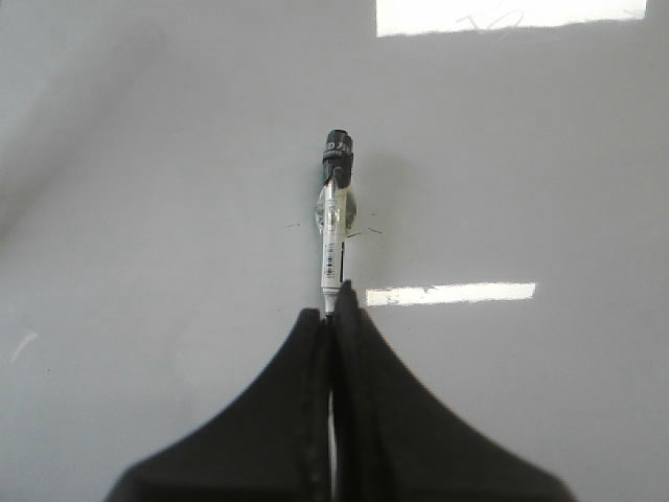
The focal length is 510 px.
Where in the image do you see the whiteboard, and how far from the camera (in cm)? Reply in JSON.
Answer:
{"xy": [157, 210], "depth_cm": 38.0}

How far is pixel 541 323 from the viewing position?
0.361 m

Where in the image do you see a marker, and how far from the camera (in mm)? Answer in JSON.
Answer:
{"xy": [333, 224], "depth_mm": 354}

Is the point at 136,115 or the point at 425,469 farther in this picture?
the point at 136,115

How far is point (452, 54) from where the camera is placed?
0.406 metres

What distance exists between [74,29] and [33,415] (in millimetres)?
292

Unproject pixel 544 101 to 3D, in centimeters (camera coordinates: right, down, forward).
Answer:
(16.0, -9.7, 39.7)

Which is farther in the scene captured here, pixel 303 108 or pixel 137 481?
pixel 303 108

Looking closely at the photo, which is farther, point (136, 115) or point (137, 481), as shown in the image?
point (136, 115)

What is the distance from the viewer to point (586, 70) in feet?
1.320

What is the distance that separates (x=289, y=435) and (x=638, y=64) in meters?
0.441

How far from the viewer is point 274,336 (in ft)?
1.180

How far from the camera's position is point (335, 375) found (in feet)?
0.359

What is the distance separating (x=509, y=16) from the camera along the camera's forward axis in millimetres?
412

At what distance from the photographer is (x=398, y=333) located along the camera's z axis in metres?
0.360

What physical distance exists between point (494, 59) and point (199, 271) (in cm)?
27.9

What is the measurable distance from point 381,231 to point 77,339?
0.226 metres

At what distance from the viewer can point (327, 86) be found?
401mm

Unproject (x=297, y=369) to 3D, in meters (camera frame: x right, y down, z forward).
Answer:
(-0.007, 0.025, 0.091)
